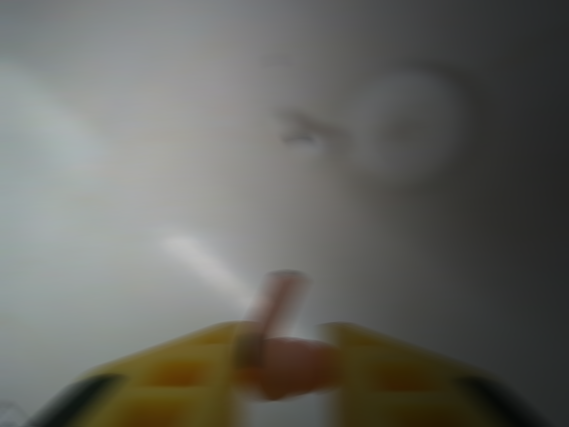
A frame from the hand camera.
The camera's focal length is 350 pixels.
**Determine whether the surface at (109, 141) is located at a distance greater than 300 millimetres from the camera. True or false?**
false

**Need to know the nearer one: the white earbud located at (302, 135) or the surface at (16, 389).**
the white earbud located at (302, 135)

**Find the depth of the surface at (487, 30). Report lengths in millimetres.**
approx. 146 millimetres

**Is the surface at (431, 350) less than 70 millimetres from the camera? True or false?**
false

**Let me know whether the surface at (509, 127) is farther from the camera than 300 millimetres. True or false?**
false

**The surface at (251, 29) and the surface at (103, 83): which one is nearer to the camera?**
the surface at (251, 29)

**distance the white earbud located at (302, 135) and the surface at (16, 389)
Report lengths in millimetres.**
approx. 264 millimetres

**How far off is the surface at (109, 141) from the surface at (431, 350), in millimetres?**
approx. 205 millimetres

